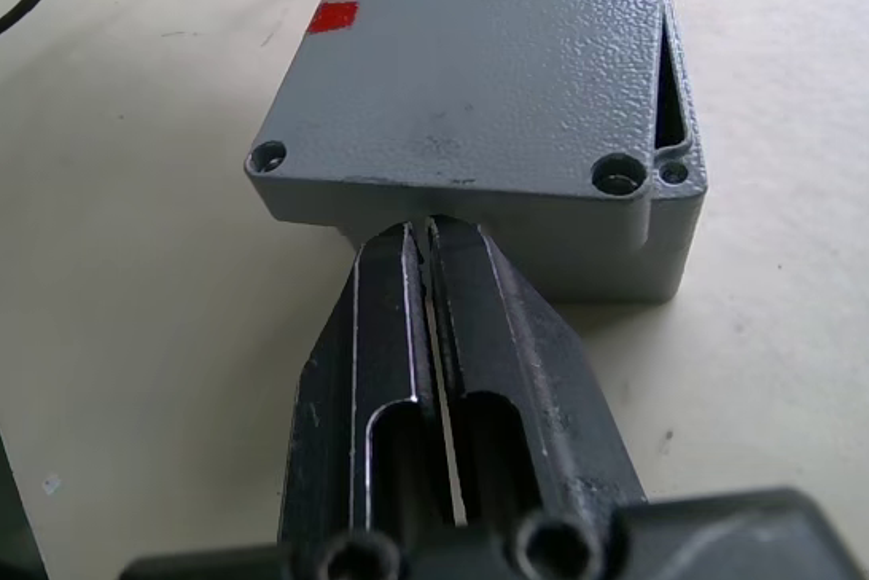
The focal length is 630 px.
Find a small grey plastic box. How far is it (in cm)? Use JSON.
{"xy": [486, 75], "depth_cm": 10.9}
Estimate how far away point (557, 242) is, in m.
0.104
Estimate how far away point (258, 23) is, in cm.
24.3
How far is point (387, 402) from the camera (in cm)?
6.4
